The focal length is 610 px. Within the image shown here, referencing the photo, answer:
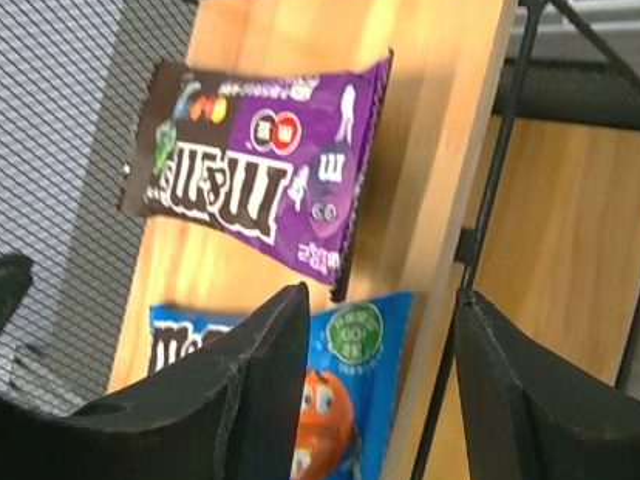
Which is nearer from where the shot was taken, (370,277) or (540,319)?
(370,277)

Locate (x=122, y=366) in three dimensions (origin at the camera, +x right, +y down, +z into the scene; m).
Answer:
(-0.081, 0.052, 0.263)

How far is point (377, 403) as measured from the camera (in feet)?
0.505

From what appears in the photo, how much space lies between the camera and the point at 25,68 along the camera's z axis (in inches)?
27.75

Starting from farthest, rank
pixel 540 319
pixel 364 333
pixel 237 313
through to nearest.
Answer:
1. pixel 540 319
2. pixel 237 313
3. pixel 364 333

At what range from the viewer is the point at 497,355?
0.095 metres

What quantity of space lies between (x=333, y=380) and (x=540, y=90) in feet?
0.550

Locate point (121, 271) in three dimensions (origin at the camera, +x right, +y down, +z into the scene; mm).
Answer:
(-191, 31, 614)

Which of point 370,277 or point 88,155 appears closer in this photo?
point 370,277

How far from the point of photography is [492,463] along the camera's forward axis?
0.299ft

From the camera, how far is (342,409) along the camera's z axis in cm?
15.4

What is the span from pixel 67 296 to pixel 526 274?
0.554m

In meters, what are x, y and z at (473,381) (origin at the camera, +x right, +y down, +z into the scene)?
(0.028, 0.026, 0.109)

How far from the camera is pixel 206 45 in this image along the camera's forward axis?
24.8 cm

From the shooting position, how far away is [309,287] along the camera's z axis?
187mm

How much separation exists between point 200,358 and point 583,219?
0.233 meters

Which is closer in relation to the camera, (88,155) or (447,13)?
(447,13)

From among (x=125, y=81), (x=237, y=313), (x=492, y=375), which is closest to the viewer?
(x=492, y=375)

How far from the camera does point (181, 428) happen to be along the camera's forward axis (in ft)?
0.208

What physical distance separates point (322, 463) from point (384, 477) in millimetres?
21

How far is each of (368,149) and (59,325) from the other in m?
0.638

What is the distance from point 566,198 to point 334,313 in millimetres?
177

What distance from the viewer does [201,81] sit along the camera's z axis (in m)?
0.226
